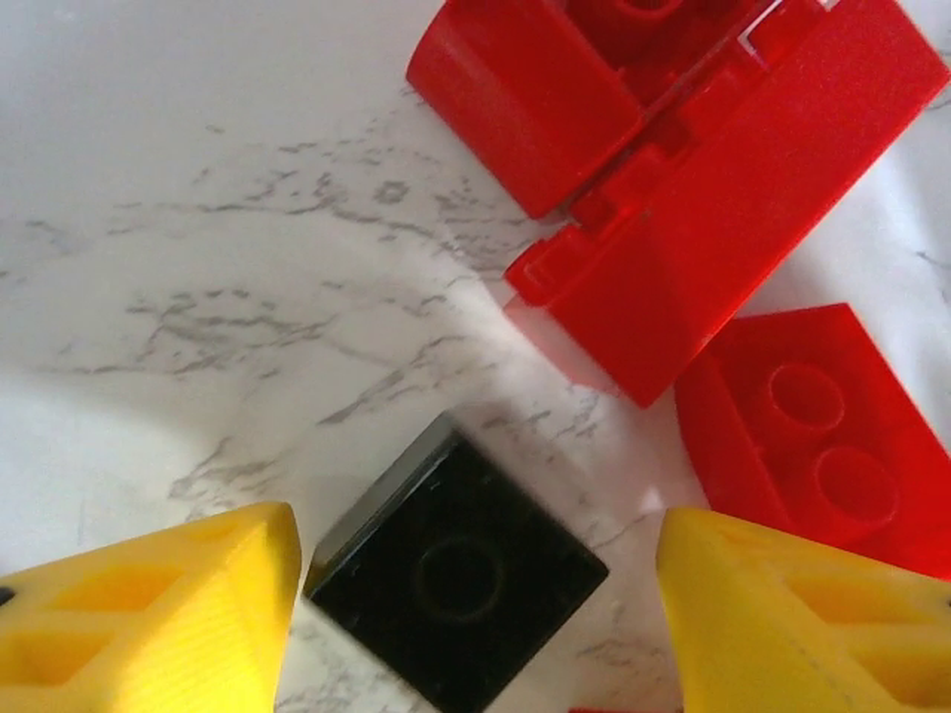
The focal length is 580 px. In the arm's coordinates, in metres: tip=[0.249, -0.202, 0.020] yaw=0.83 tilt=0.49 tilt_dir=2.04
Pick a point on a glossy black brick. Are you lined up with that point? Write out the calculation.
Glossy black brick: pixel (453, 587)
Spot straight below the gripper: (479, 535)
Error right in the picture ≈ -0.005 m
Error up in the picture ≈ -0.005 m
Picture right, in the arm's axes = (cos(yaw), sin(yaw)) = (cos(0.83), sin(0.83)) = (0.675, 0.738)
Picture up, in the arm's axes = (-sin(yaw), cos(yaw)) = (-0.738, 0.675)
Move = error right × picture right + error up × picture up = -0.005 × (0.675, 0.738) + (-0.005) × (-0.738, 0.675) = (0.000, -0.007) m
New position = tip + move = (0.249, -0.202) + (0.000, -0.007) = (0.249, -0.209) m
Length of the move = √(0.000² + (-0.007)²) = 0.007 m
Lined up (within 0.02 m)? 0.007 < 0.02, so yes
